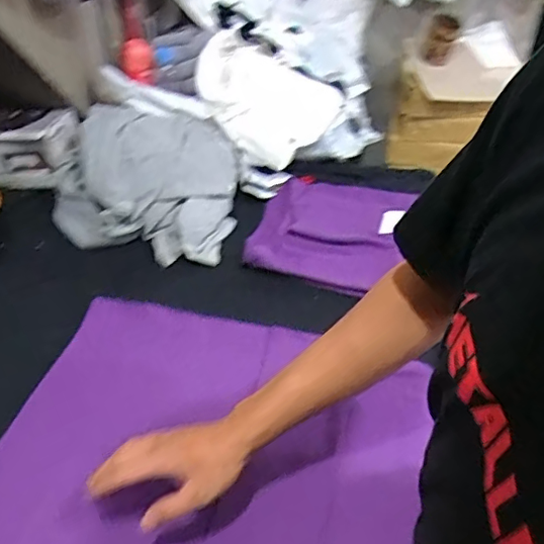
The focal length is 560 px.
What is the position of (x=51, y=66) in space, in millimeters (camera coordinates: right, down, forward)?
(-403, -375, 1026)

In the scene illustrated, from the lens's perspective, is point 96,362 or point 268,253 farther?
point 268,253

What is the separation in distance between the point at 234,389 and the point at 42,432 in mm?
241

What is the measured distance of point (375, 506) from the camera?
0.616 meters

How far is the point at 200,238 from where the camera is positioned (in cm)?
95.9

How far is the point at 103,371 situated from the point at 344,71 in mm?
863

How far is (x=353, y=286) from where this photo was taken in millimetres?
951

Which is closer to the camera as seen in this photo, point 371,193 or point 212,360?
point 212,360

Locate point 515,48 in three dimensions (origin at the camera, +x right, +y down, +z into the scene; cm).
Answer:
(70.8, -65.2, 163.9)

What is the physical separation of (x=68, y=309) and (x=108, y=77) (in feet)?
1.580

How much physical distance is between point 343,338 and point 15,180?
82.3 cm

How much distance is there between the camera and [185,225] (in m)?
0.950

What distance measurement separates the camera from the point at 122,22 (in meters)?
1.128

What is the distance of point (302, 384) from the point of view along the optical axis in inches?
22.28

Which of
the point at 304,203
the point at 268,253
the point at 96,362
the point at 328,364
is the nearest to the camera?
the point at 328,364

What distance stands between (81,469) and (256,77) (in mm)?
809

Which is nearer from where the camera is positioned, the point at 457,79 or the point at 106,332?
the point at 106,332

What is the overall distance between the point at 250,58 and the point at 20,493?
0.872 meters

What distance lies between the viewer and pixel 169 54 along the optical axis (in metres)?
1.161

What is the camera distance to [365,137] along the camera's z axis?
1212mm

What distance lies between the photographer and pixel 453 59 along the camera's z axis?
4.799 ft

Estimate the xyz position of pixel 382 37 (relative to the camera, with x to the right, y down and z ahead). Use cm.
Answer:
(32.0, -67.6, 162.7)

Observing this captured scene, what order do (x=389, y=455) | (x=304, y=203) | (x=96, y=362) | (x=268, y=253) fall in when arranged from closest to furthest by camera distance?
(x=389, y=455), (x=96, y=362), (x=268, y=253), (x=304, y=203)
